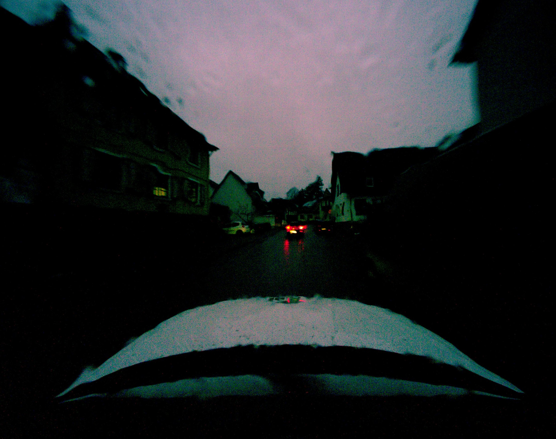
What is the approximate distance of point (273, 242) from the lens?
45.0ft

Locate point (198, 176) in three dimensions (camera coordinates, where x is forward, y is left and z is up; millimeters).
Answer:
(15657, 6312, 3133)

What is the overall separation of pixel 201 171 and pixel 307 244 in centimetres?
994

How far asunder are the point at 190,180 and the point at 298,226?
9.59 m

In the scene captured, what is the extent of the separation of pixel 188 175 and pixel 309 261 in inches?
437

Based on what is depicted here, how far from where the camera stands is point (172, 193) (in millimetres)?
12790

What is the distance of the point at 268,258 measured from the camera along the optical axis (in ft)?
27.2

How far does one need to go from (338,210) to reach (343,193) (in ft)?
14.4

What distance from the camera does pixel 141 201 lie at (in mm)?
10715

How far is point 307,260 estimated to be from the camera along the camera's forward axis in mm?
7890

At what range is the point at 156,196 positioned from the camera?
11716 mm

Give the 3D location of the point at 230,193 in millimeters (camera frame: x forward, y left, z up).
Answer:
(34366, 8521, 4070)

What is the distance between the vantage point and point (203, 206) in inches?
637

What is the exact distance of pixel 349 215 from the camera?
75.7ft

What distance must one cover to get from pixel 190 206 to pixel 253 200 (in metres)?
19.5

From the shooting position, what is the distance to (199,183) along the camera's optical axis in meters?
15.8

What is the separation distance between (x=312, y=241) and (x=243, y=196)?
71.4ft

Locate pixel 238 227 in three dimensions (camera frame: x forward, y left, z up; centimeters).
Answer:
(2102, 440, -95)
